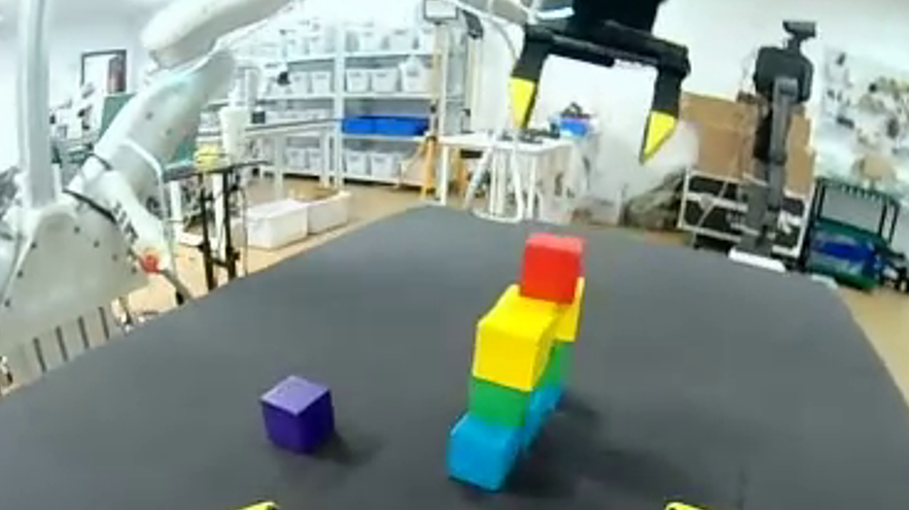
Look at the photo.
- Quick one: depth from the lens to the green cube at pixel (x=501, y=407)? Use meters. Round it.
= 0.27
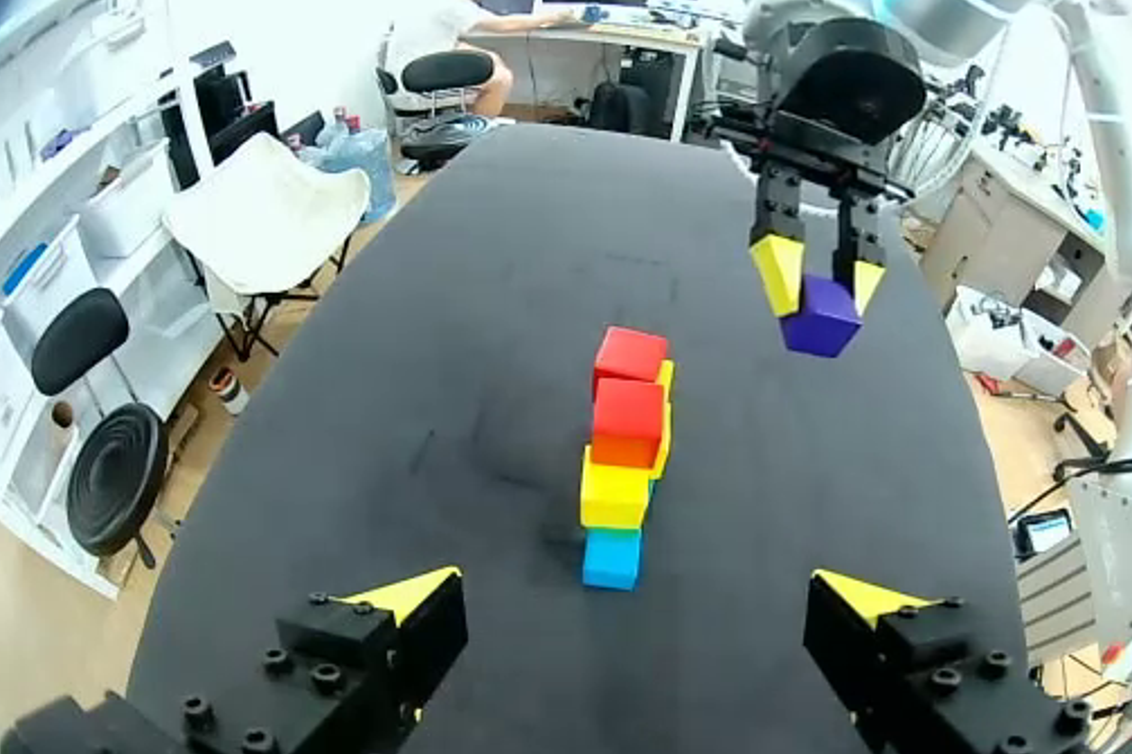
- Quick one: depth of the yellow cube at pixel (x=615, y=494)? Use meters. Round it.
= 0.22
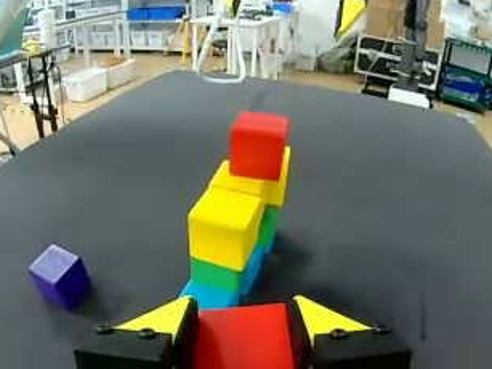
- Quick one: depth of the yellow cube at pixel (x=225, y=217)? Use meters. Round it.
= 0.17
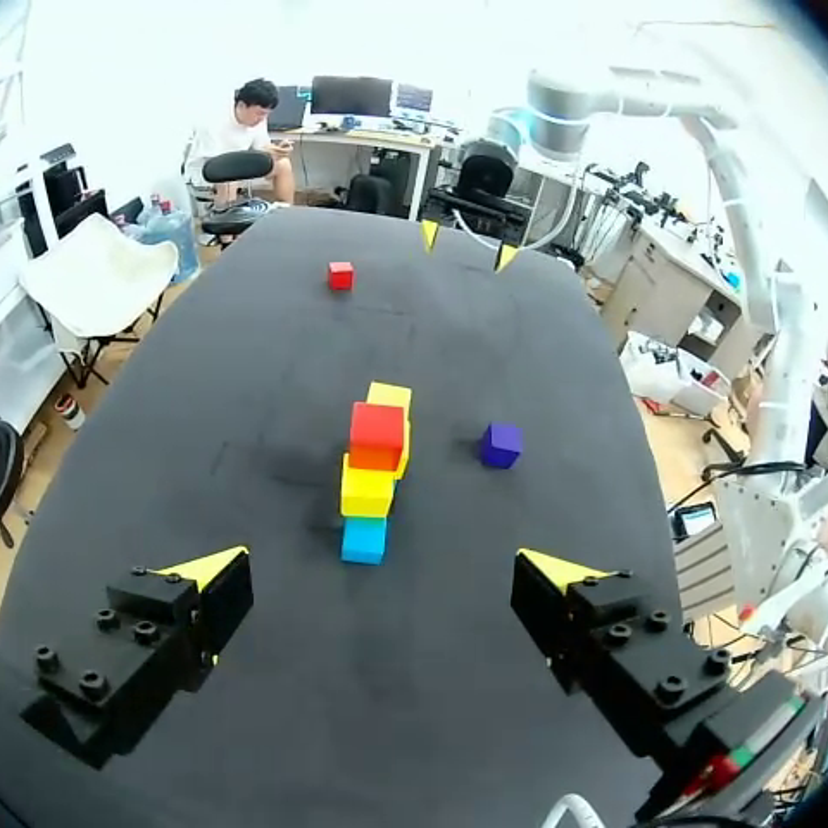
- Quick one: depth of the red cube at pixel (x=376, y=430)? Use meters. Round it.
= 0.21
